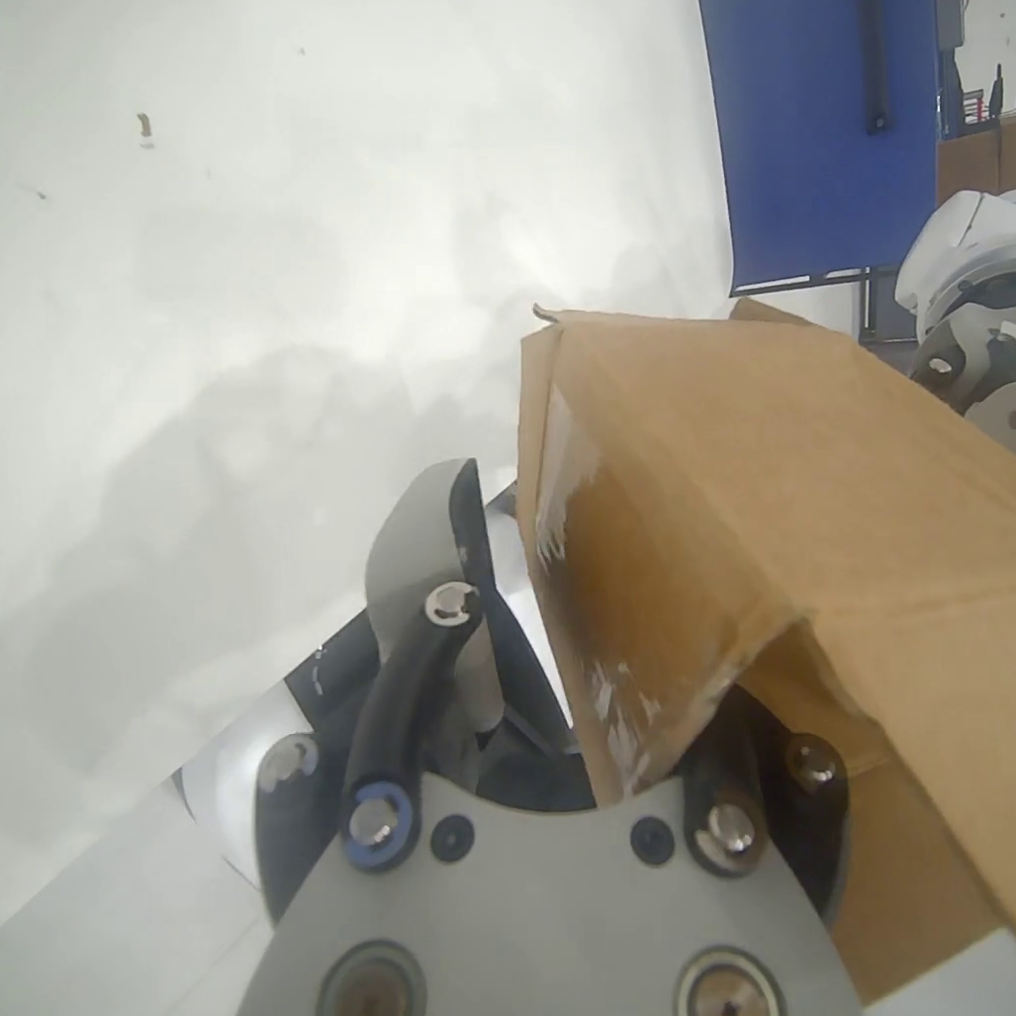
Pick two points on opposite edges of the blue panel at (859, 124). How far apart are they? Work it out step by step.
Physical size ≈ 21.1 cm
Endpoints: (720, 141), (937, 116)
Size in the image = √((937 − 720)² + (141 − 116)²) = 218 px
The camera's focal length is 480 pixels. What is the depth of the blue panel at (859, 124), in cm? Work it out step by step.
Depth = focal length × physical size / size in the image = 480 × 21.1 / 218 = 46.5 cm
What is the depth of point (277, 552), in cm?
20.7
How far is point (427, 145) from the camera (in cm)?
23.7
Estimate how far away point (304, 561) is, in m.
0.217
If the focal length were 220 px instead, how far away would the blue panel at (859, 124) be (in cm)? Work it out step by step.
Depth = focal length × physical size / size in the image = 220 × 21.1 / 218 = 21.3 cm
